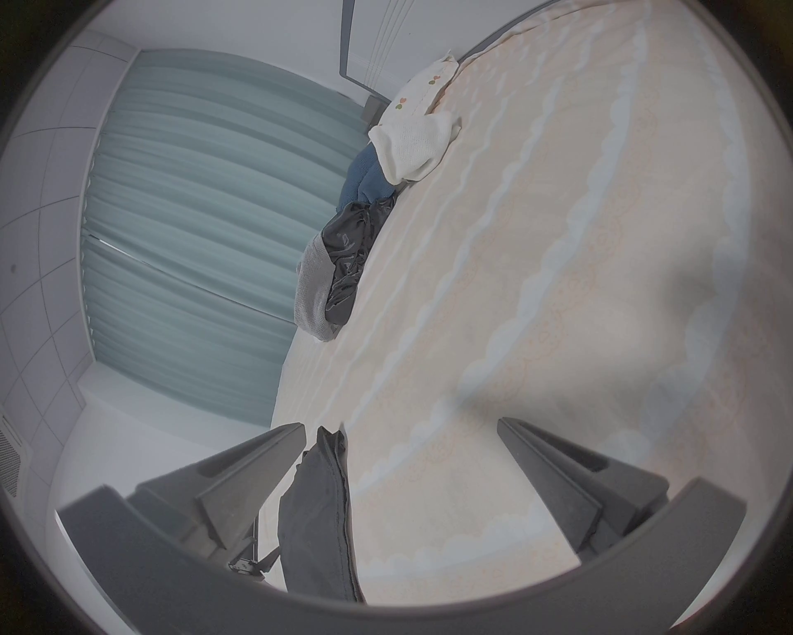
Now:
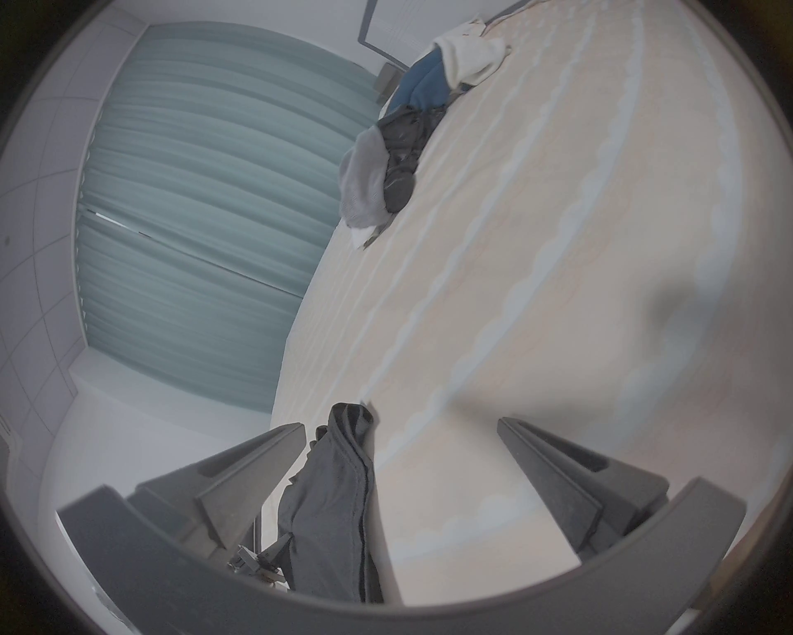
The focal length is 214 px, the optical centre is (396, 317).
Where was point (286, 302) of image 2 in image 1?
[282, 328]
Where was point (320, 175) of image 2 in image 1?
[311, 210]
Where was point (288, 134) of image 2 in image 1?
[278, 170]
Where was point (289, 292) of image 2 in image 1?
[284, 319]
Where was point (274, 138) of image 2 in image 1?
[265, 174]
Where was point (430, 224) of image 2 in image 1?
[345, 377]
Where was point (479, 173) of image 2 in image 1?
[370, 357]
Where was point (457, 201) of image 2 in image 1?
[356, 373]
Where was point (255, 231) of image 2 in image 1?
[251, 264]
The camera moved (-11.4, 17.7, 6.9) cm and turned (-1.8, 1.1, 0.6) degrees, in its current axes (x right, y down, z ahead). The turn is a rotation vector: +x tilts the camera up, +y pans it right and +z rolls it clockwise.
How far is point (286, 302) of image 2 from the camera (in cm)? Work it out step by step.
In image 1: (282, 328)
Lens distortion: too large to triangulate
Depth ≈ 161.0 cm
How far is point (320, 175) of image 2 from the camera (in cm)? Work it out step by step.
In image 1: (311, 210)
Lens distortion: too large to triangulate
Depth ≈ 122.8 cm
